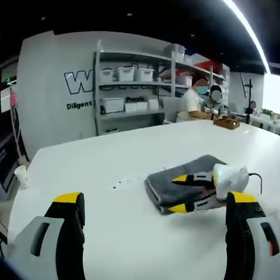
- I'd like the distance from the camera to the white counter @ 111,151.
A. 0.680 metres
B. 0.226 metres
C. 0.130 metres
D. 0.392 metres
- A
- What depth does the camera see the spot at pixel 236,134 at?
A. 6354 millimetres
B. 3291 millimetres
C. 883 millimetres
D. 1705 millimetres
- C
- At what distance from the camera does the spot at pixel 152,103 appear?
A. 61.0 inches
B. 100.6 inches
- B
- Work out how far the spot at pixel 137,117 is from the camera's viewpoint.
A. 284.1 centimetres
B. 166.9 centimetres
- A
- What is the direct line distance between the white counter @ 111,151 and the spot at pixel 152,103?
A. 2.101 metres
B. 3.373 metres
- A
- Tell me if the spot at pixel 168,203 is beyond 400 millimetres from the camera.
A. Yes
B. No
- B
